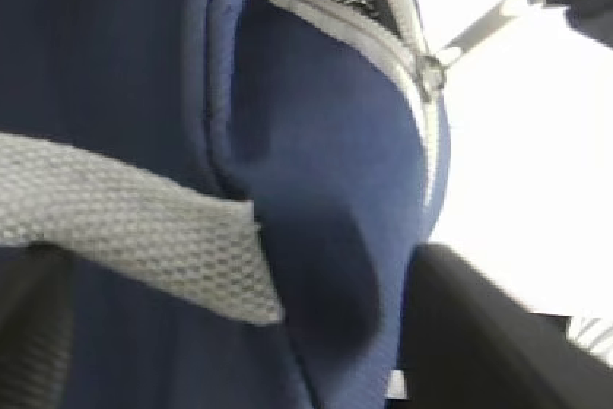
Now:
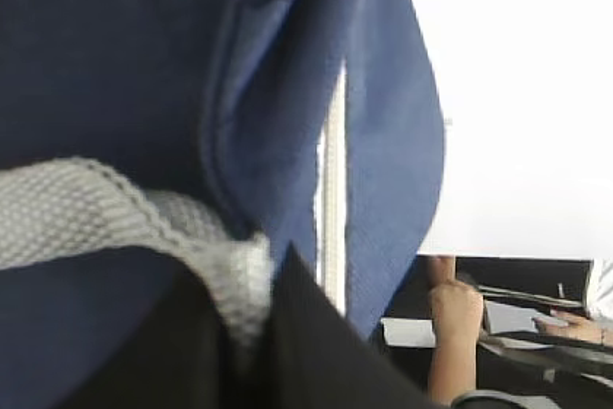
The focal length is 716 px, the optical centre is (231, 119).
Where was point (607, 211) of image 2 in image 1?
[588, 268]
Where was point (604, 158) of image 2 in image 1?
[586, 216]
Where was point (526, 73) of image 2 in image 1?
[513, 129]
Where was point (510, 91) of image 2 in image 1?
[497, 145]
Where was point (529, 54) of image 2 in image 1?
[517, 111]
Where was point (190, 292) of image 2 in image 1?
on the gripper
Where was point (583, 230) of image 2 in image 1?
[563, 285]
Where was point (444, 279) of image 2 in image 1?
hidden
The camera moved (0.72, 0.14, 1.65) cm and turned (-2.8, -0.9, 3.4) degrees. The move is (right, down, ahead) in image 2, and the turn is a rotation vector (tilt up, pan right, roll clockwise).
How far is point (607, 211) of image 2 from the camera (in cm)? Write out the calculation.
Match in image 1: (588, 268)
Lens distortion: small
Without the rotation = (588, 268) rotated by (2.8, 0.9, -3.4) degrees = (606, 211)
Shift in x = 606 − 607 = -1 px, too small to triangulate
Estimated depth ≈ 72.2 cm
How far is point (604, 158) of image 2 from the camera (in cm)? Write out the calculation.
Match in image 1: (586, 216)
Lens distortion: small
Without the rotation = (586, 216) rotated by (2.8, 0.9, -3.4) degrees = (603, 160)
Shift in y = 160 − 158 = 2 px, too small to triangulate
Estimated depth ≈ 70.6 cm
